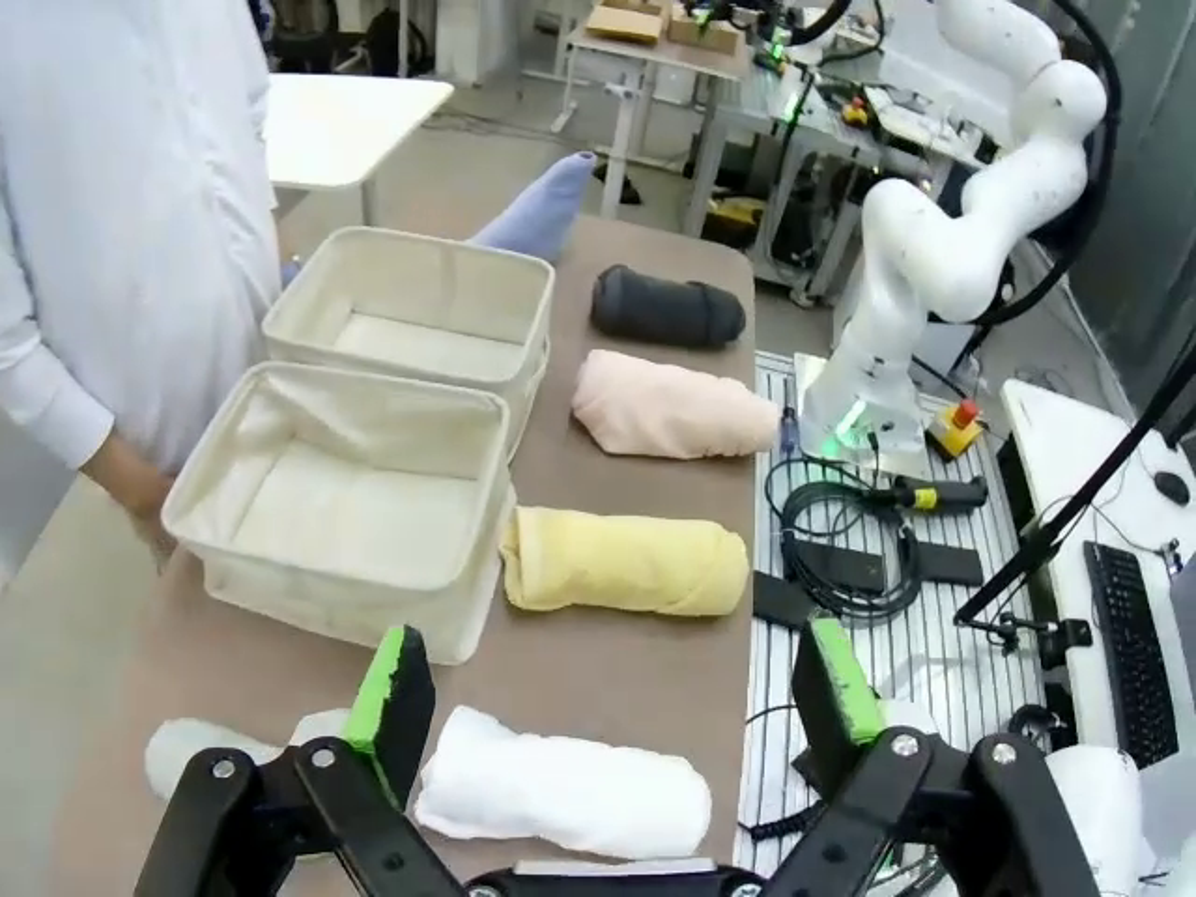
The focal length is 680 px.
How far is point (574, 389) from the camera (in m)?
0.832
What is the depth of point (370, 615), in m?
0.534
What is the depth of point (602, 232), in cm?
107.3
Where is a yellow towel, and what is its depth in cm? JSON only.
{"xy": [683, 569], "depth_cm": 61.1}
